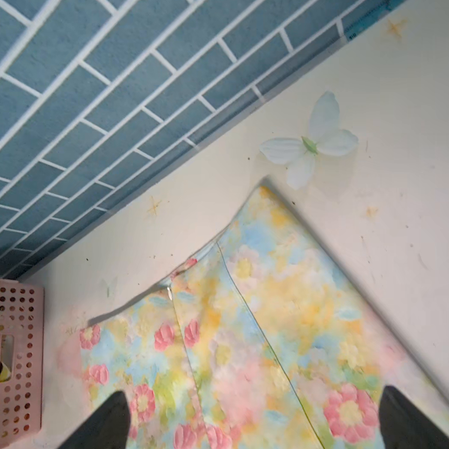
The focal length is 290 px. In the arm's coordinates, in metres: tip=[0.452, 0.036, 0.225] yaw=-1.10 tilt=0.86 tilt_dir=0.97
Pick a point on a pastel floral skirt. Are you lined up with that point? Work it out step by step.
Pastel floral skirt: at (252, 358)
Going straight down, the gripper lands at: (358, 348)
Gap right in the picture ≈ -0.115 m
Gap up in the picture ≈ -0.014 m
Picture right, in the arm's axes = (cos(yaw), sin(yaw)) = (cos(-1.10), sin(-1.10)) = (0.454, -0.891)
Picture up, in the arm's axes = (-sin(yaw), cos(yaw)) = (0.891, 0.454)
Move = gap right · picture right + gap up · picture up = -0.115 · (0.454, -0.891) + (-0.014) · (0.891, 0.454) = (-0.065, 0.096) m
Goal = tip + move = (0.452, 0.036) + (-0.065, 0.096) = (0.387, 0.132) m
Distance to move = √((-0.065)² + 0.096²) = 0.116 m
Lined up (within 0.02 m)? 0.116 ≥ 0.02, so no
